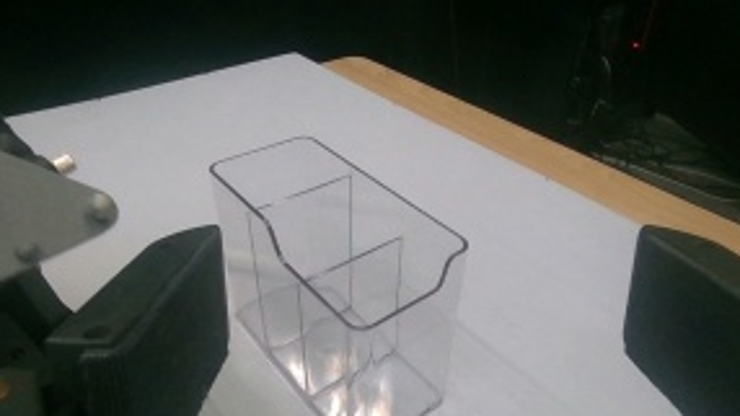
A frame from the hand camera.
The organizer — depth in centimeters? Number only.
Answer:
29.5
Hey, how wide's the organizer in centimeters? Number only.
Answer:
15.8
